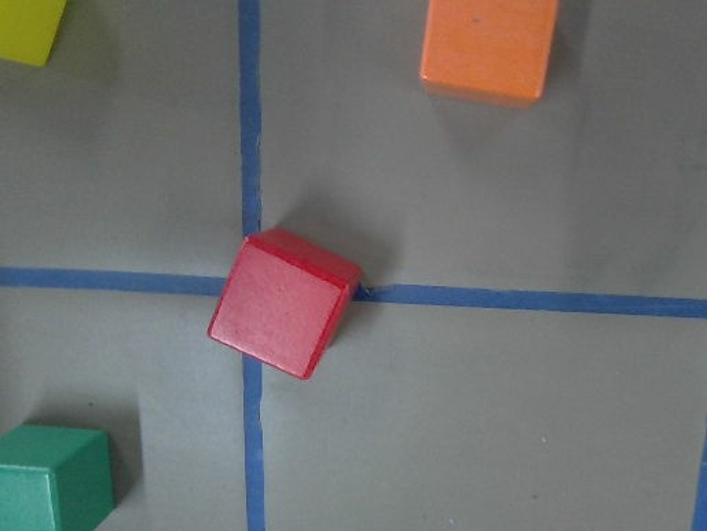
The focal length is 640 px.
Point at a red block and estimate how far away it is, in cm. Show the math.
Pixel: (289, 289)
Edge pixels: (256, 359), (309, 244)
Size in pixels = sqrt((309 - 256)^2 + (359 - 244)^2) = 127 px
Physical size ≈ 5.9 cm
Depth = focal length * physical size / size in pixels = 640 * 5.9 / 127 = 29.7 cm
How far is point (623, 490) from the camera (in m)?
0.349
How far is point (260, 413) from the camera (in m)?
0.341
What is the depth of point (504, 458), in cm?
34.5
